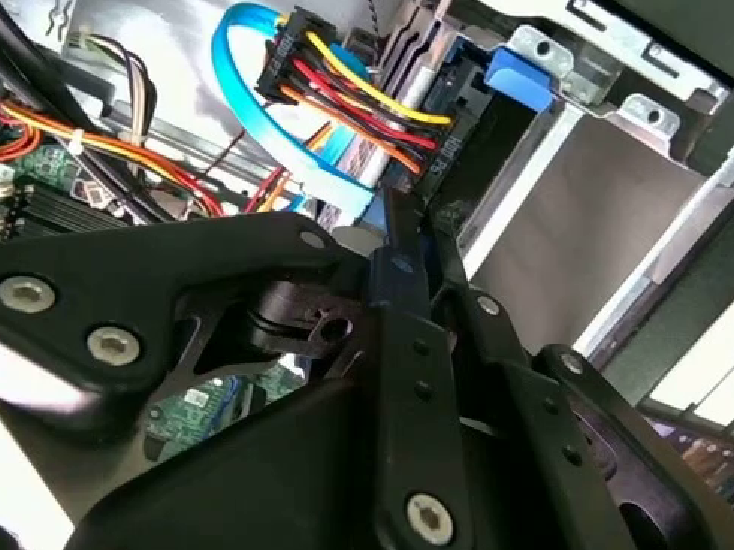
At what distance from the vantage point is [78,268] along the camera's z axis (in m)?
0.08

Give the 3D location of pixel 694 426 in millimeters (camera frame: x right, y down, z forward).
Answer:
(232, 108, 418)

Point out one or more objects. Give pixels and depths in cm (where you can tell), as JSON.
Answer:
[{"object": "light-blue data cable", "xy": [236, 90]}, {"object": "phone", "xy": [703, 453], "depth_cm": 42.3}]

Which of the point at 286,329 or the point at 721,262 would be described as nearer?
the point at 286,329

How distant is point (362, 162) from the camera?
19.1 cm

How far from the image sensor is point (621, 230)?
0.21 m

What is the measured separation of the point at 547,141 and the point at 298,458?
0.12 meters

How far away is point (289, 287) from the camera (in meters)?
0.11

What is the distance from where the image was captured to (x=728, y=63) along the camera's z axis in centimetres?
13.5

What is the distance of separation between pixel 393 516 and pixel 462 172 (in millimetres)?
119

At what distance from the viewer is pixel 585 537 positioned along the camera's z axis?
69 millimetres

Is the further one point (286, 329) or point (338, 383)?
point (286, 329)

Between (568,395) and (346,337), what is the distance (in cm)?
4.3

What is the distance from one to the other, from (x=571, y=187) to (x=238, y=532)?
0.780 feet

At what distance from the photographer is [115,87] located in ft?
0.98

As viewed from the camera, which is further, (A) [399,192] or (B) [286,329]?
(A) [399,192]

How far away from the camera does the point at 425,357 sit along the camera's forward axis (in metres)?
0.09

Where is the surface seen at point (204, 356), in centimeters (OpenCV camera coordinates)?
(-2.8, 1.4, 10.1)
